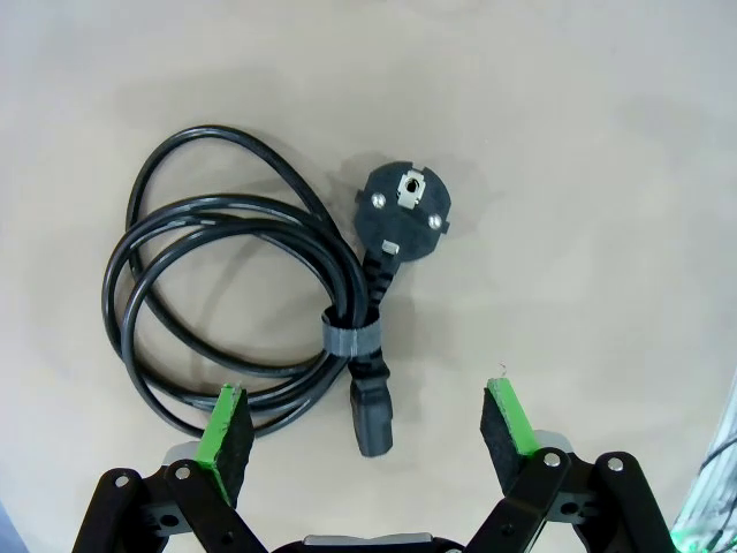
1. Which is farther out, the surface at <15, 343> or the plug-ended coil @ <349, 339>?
the surface at <15, 343>
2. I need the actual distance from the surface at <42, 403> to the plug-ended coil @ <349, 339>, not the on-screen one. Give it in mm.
about 227 mm
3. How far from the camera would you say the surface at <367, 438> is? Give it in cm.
about 17.8 cm
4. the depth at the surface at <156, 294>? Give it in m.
about 0.191 m
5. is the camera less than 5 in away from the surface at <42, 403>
no
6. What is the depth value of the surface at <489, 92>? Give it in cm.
about 16.4 cm
